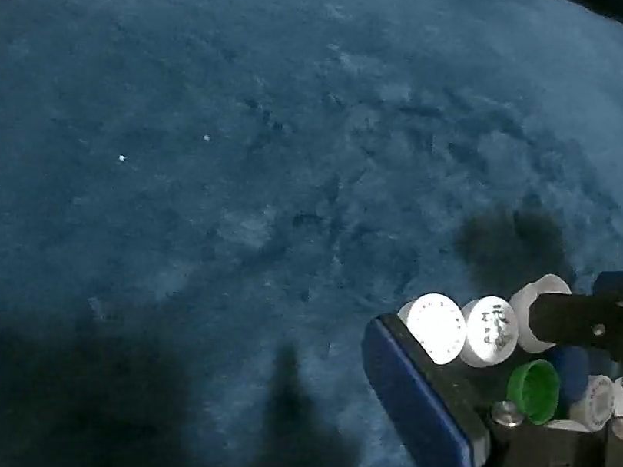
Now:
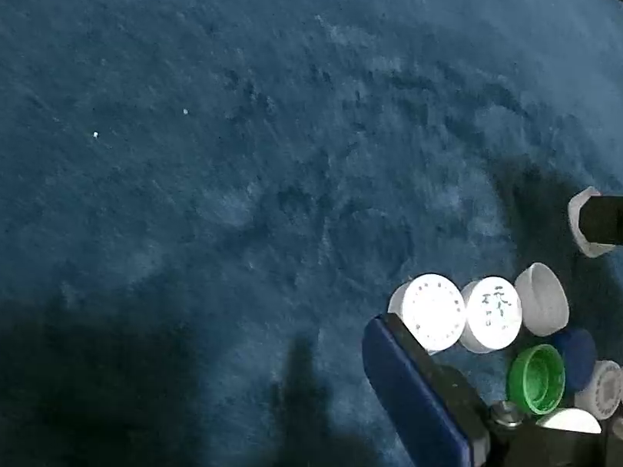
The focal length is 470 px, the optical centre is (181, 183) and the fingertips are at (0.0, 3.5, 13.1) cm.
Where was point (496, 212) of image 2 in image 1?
[497, 234]
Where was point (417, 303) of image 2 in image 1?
[421, 321]
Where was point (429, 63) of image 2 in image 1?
[437, 90]
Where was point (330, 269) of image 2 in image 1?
[341, 287]
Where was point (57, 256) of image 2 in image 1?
[87, 272]
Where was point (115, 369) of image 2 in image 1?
[144, 376]
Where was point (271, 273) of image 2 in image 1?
[286, 289]
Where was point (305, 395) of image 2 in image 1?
[317, 403]
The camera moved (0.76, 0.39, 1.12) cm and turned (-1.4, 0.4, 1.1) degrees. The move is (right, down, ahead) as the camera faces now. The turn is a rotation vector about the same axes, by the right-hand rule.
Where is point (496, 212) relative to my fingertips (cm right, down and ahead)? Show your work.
In image 1: (497, 234)
Lens distortion: too large to triangulate
Depth by eye: about 18.7 cm
Right of the camera: about 15.0 cm
Down from the camera: about 1.4 cm
From the fingertips = (right, down, depth) - fingertips = (15.0, 1.4, 18.7) - (0.0, 3.5, 13.1) = (15.0, -2.1, 5.6) cm
Is that point where the fingertips would close? no
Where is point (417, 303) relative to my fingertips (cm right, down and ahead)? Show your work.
In image 1: (421, 321)
Lens distortion: too large to triangulate
Depth by eye: about 15.4 cm
Right of the camera: about 8.7 cm
Down from the camera: about 4.5 cm
From the fingertips = (right, down, depth) - fingertips = (8.7, 4.5, 15.4) - (0.0, 3.5, 13.1) = (8.7, 1.0, 2.3) cm
Is that point where the fingertips would close? no
